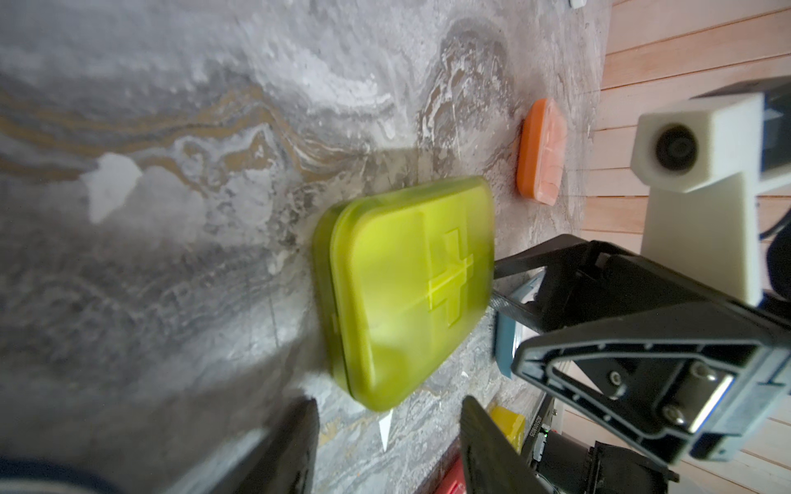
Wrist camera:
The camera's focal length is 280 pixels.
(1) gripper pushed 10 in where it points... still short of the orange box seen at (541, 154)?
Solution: nope
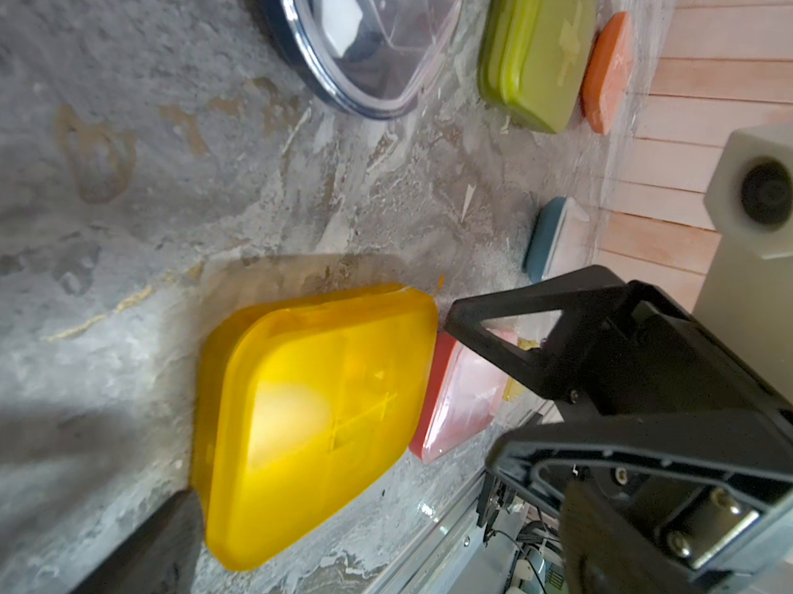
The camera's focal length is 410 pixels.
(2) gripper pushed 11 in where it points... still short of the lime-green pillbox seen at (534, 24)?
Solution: nope
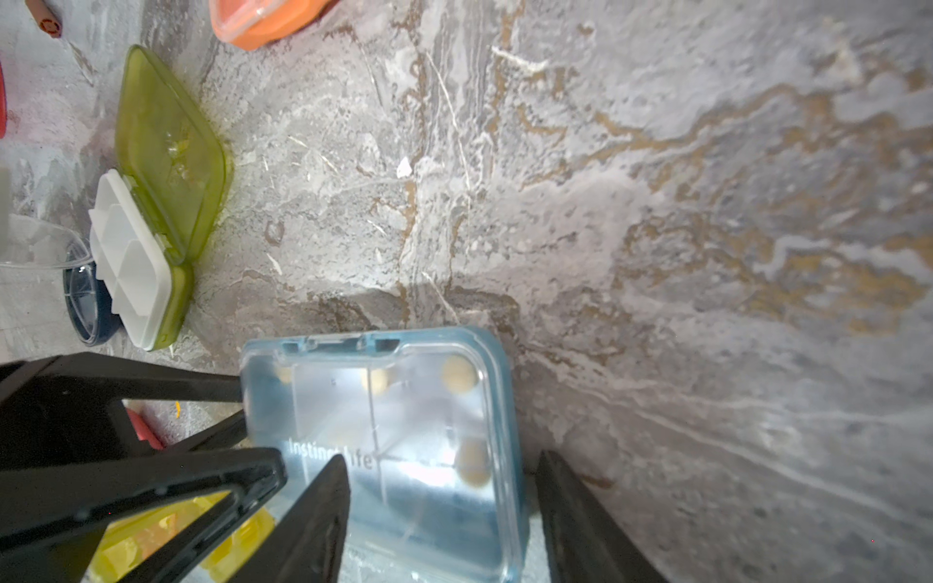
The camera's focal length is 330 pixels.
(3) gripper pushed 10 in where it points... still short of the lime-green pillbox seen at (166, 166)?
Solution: nope
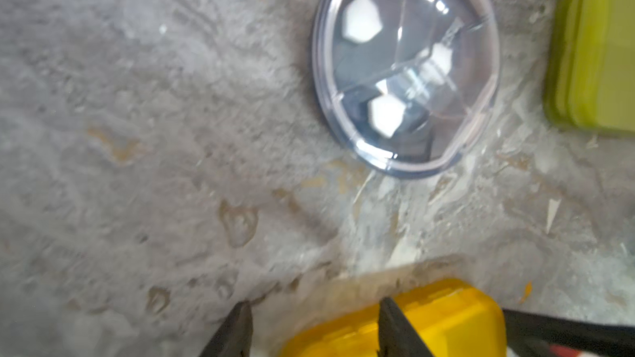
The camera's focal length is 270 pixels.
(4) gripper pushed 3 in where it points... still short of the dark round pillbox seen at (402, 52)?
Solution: nope
